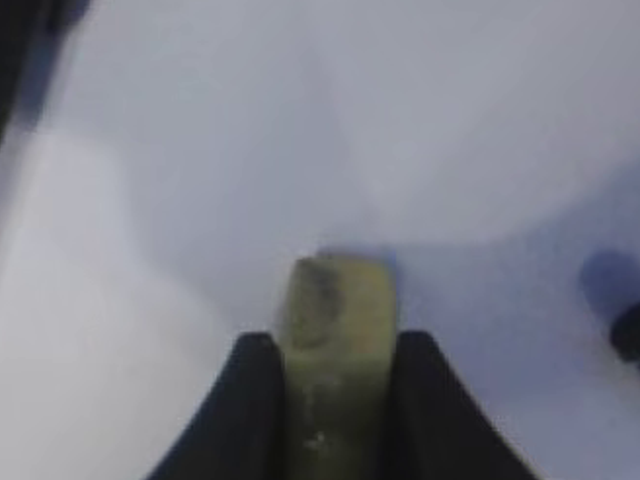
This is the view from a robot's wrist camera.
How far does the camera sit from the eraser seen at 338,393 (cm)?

10.4 cm

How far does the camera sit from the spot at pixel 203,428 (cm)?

9.4 cm

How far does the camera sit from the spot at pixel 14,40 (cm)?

10.6 cm

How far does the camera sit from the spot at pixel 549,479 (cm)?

13.4 cm

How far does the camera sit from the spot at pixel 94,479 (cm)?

14.5 cm

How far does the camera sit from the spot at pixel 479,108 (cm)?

11.0 cm

